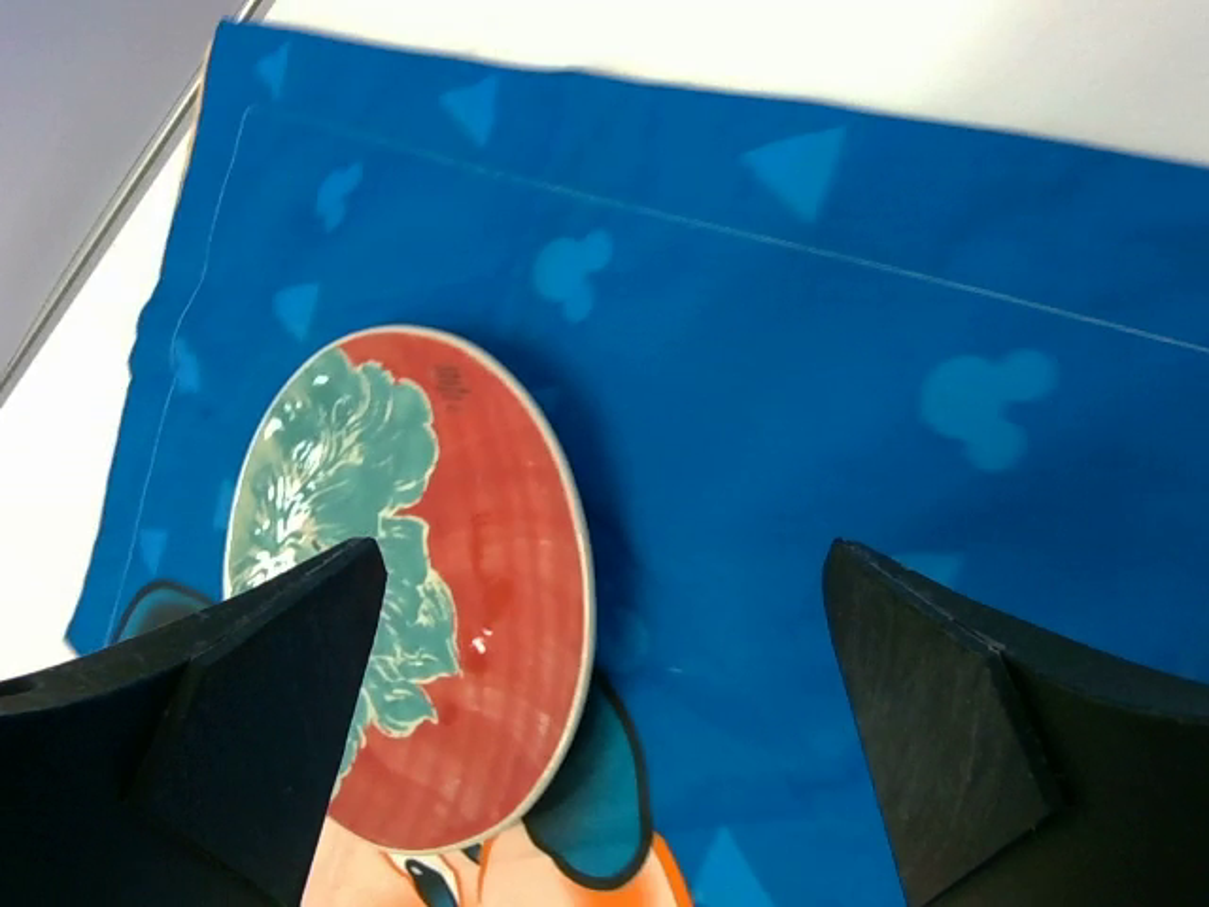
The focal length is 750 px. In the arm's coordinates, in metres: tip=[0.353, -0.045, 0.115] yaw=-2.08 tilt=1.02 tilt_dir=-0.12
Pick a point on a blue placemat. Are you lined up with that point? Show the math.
Blue placemat: pixel (796, 325)
Going straight down, the gripper lands at: (781, 528)
Offset right in the image ≈ 0.007 m
Offset up in the image ≈ 0.066 m
Image right, in the arm's axes = (cos(yaw), sin(yaw)) = (cos(-2.08), sin(-2.08)) = (-0.487, -0.873)
Image up, in the arm's axes = (-sin(yaw), cos(yaw)) = (0.873, -0.487)
Move = offset right × image right + offset up × image up = 0.007 × (-0.487, -0.873) + 0.066 × (0.873, -0.487) = (0.054, -0.038) m
Goal = tip + move = (0.353, -0.045) + (0.054, -0.038) = (0.407, -0.083) m
Length of the move = √(0.054² + (-0.038)²) = 0.066 m
Lined up (within 0.02 m)? 0.066 ≥ 0.02, so no
